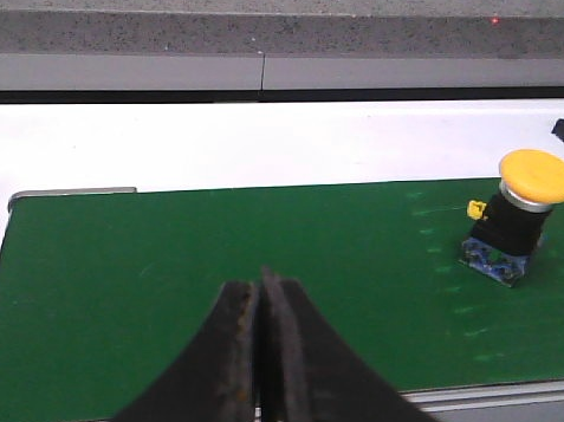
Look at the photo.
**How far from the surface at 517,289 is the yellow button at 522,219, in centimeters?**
Roughly 5 centimeters

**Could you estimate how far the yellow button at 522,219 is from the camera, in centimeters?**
Roughly 32 centimeters

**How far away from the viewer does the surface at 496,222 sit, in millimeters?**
Roughly 334 millimeters

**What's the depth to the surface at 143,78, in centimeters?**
Roughly 54 centimeters

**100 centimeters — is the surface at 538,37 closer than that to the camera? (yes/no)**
Yes

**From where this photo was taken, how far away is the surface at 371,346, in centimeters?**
Roughly 31 centimeters

